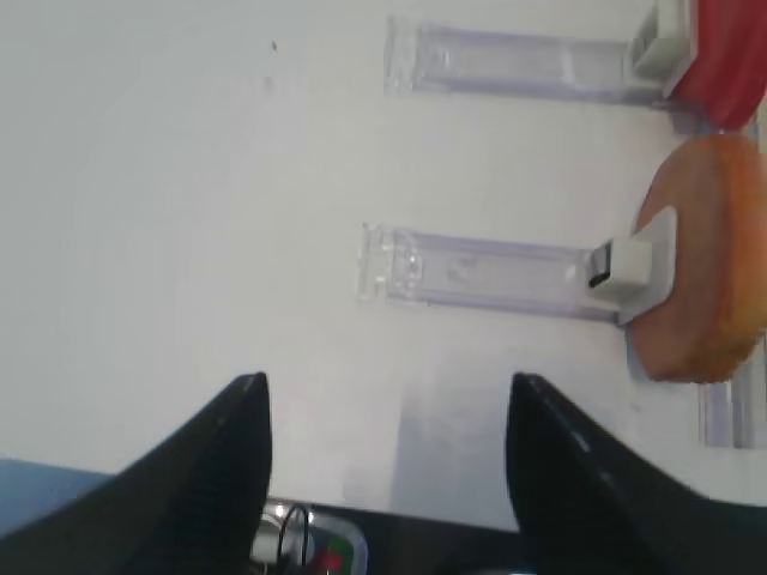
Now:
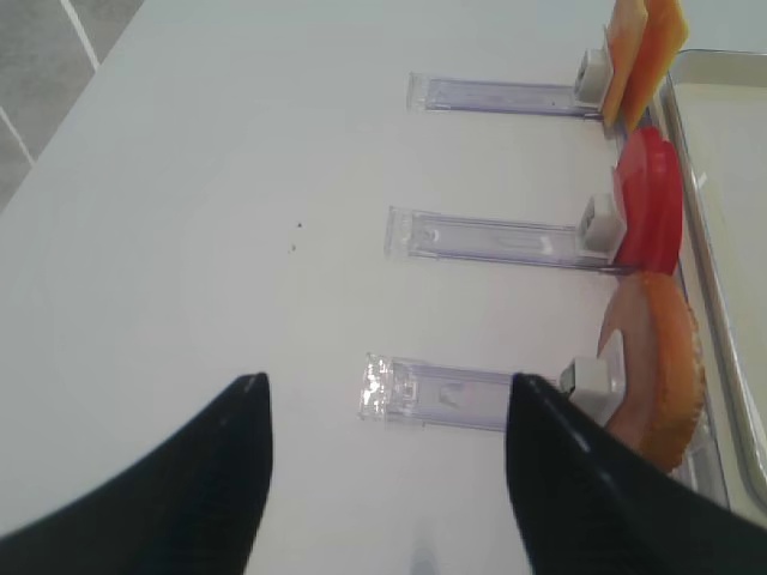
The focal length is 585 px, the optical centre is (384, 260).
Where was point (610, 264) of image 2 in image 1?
[665, 98]
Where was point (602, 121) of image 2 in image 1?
out of view
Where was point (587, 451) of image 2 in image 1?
on the gripper
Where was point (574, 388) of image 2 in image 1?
[608, 275]
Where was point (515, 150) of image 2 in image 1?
out of view
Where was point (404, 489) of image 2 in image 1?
[407, 374]
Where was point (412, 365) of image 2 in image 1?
[416, 236]
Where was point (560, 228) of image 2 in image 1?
[607, 46]
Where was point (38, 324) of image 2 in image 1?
out of view
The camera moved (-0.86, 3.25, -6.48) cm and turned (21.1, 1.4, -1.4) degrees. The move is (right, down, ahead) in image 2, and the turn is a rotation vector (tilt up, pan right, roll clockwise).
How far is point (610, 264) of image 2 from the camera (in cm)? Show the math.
Match in image 1: (665, 98)
Lens distortion: small
Corrected for the turn = (665, 98) rotated by (-21.1, -1.4, 1.4) degrees = (641, 325)
Disparity in y = 325 - 264 = 61 px
Pixels from centre = 325 - 260 = 65 px
Depth = (focal length * move down - pixels from centre * move ahead) / disparity = (585 * 3.25 - 65 * (-6.48)) / 61 = (1901.25 - (-421.2)) / 61 = 2322.45 / 61 = 38.1 cm
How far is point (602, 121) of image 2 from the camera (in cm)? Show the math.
Match in image 1: out of view, so can't triangulate
Estimated depth: about 46.5 cm
